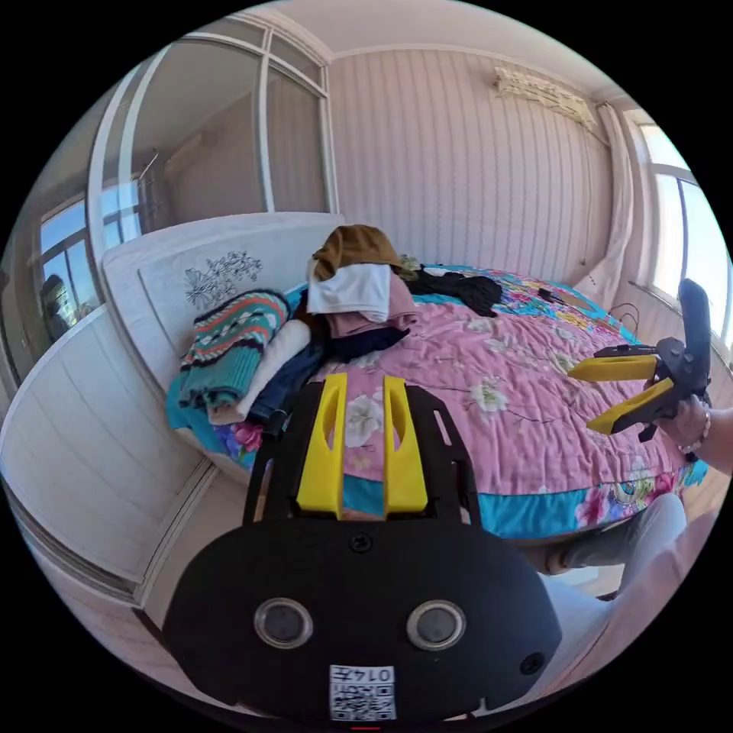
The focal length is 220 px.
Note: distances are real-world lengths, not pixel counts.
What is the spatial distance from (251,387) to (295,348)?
150 millimetres

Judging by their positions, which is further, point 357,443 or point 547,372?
point 547,372

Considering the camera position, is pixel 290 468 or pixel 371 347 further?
pixel 371 347

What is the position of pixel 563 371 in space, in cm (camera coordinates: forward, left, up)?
(50.9, -60.5, 0.9)

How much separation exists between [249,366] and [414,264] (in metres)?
1.318

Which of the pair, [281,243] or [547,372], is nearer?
[547,372]

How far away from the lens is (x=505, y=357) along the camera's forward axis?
0.570 meters

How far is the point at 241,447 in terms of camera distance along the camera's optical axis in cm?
43.2

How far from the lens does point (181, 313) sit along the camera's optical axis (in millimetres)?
556

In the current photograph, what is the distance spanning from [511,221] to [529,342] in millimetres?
1527

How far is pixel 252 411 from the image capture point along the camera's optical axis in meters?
0.408

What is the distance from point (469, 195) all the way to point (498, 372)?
1.751 metres

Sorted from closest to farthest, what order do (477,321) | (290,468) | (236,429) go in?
(290,468)
(236,429)
(477,321)

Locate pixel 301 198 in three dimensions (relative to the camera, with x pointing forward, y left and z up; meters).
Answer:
(1.240, 0.499, 1.308)

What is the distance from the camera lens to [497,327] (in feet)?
2.367

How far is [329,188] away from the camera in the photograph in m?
1.436

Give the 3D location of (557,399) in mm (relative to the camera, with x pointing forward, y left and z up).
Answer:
(423, -483, -65)

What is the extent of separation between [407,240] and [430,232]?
0.220 metres

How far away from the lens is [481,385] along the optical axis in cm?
47.6

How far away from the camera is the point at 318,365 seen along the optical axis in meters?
0.568

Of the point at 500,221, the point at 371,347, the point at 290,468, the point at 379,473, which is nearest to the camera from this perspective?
the point at 290,468

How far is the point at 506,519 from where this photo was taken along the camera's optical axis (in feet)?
0.886

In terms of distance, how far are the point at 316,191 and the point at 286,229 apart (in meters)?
0.767
